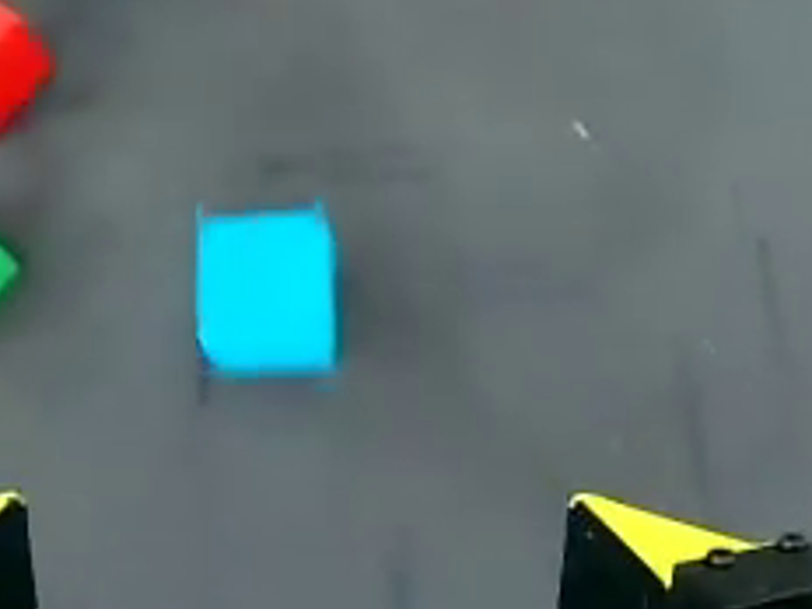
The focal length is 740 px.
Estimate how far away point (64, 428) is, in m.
0.182
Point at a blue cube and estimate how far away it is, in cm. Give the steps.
Location: (264, 295)
Edge pixels: (197, 290), (337, 290)
Size in the image = 337 − 197 = 140 px
Real size ≈ 3.1 cm
Depth = focal length × real size ÷ size in the image = 740 × 3.1 ÷ 140 = 16.4 cm
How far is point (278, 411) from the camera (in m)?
0.184
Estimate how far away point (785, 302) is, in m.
0.191
